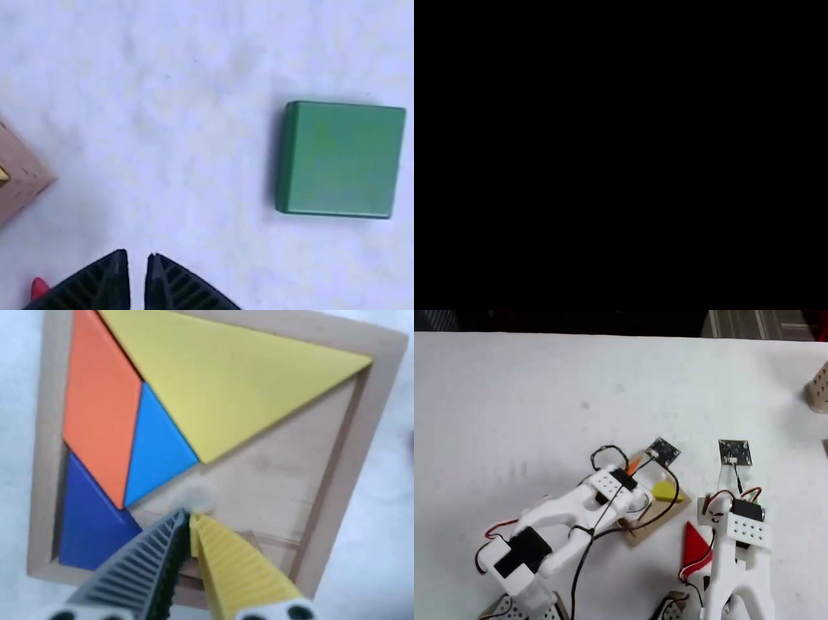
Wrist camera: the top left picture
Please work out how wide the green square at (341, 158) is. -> 36 mm
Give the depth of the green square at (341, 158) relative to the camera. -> 138 mm
